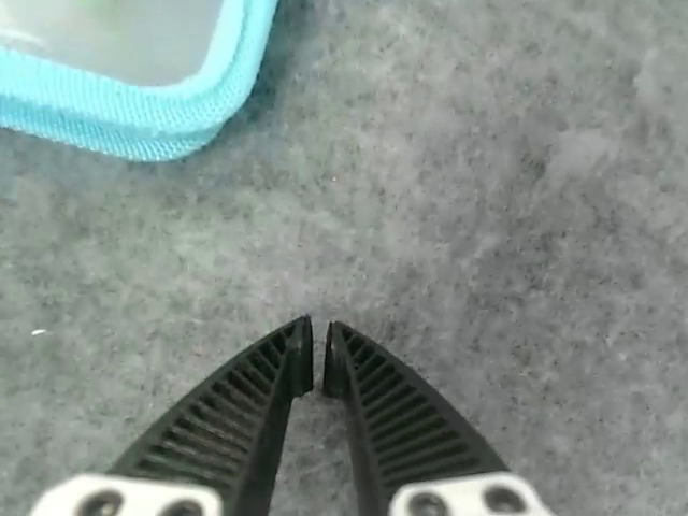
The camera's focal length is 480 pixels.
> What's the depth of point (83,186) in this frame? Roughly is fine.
Point (83,186) is at a depth of 15 centimeters.
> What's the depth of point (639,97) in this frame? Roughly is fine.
Point (639,97) is at a depth of 18 centimeters.
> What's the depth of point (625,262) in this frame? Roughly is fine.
Point (625,262) is at a depth of 17 centimeters.
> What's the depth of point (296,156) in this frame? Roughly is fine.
Point (296,156) is at a depth of 16 centimeters.
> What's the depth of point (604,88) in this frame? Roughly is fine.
Point (604,88) is at a depth of 17 centimeters.
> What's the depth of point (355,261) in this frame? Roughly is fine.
Point (355,261) is at a depth of 16 centimeters.
